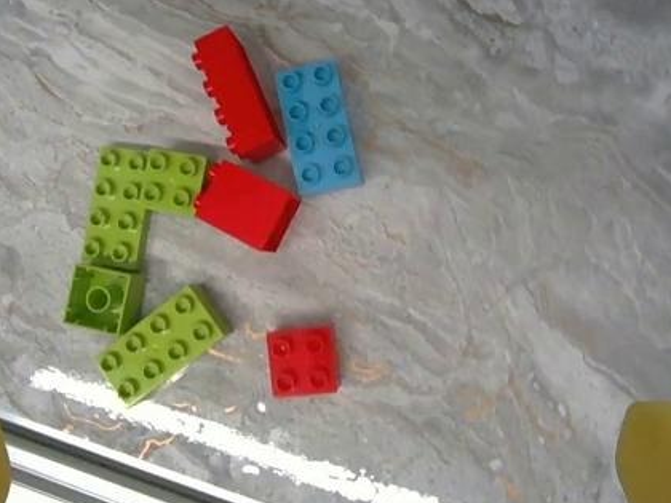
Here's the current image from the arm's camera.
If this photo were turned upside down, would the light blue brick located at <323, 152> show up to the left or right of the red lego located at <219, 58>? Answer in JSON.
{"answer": "left"}
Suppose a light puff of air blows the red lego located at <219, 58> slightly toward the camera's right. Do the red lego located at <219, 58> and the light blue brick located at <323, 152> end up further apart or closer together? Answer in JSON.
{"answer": "closer together"}
